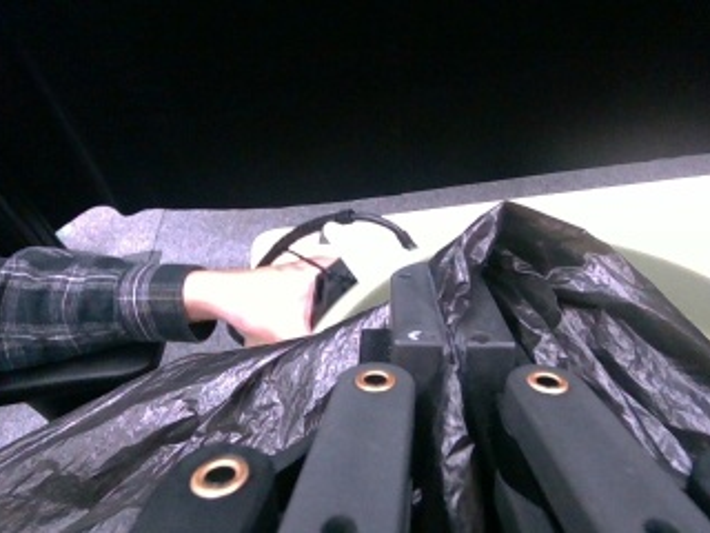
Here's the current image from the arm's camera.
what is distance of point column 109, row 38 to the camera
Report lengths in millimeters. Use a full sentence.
Measured from the camera, point column 109, row 38 is 1061 mm away.
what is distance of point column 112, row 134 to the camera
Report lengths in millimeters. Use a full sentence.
Measured from the camera, point column 112, row 134 is 1224 mm away.
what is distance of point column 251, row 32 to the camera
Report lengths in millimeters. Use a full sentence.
Measured from the camera, point column 251, row 32 is 1044 mm away.
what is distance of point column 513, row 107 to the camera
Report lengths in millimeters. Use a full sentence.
Measured from the camera, point column 513, row 107 is 1171 mm away.
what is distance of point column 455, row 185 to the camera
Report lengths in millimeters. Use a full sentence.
Measured from the camera, point column 455, row 185 is 1340 mm away.
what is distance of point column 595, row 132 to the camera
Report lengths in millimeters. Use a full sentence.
Measured from the camera, point column 595, row 132 is 1228 mm away.
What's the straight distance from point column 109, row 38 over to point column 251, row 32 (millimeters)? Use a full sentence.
Between point column 109, row 38 and point column 251, row 32, the distance is 306 mm.
